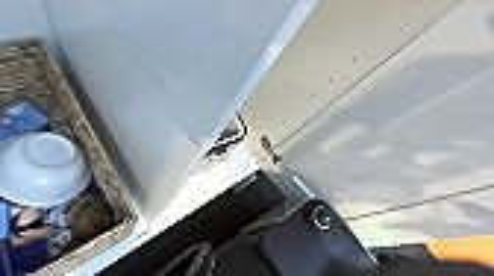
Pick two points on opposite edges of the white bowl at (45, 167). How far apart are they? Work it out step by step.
True span ≈ 15.0 cm
Endpoints: (45, 133), (45, 204)
Apparent span = 204 − 133 = 71 px
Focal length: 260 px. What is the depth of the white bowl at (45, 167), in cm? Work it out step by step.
Distance = focal length × true span / apparent span = 260 × 15.0 / 71 = 54.9 cm
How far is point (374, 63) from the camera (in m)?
0.489
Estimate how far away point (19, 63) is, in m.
0.612
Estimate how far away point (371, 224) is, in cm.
71.6
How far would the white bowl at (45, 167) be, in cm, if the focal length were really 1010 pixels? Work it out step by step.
Distance = focal length × true span / apparent span = 1010 × 15.0 / 71 = 213.4 cm
